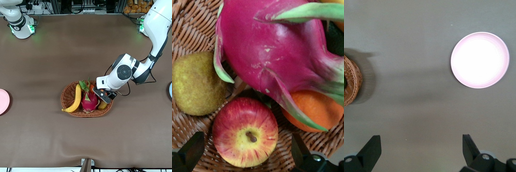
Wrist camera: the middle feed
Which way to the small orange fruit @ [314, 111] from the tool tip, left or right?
Right, that's it.
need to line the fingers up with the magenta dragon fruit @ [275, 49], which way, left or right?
The magenta dragon fruit @ [275, 49]? right.
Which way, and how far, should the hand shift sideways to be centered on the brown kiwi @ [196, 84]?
Around 4.8 centimeters to the left.
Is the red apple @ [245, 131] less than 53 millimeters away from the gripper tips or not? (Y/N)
Y
